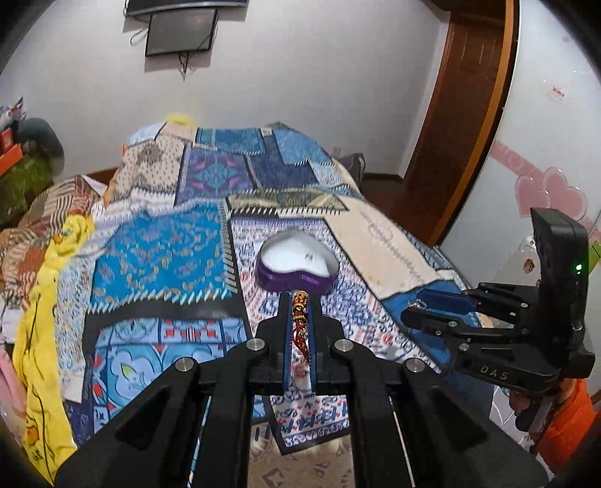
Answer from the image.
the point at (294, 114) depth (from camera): 144 centimeters
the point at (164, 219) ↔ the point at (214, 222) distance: 12 centimeters
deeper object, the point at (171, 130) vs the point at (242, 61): The point at (242, 61)
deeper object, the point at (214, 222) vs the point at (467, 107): The point at (467, 107)
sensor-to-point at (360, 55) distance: 123 centimeters
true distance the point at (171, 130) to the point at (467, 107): 202 centimeters
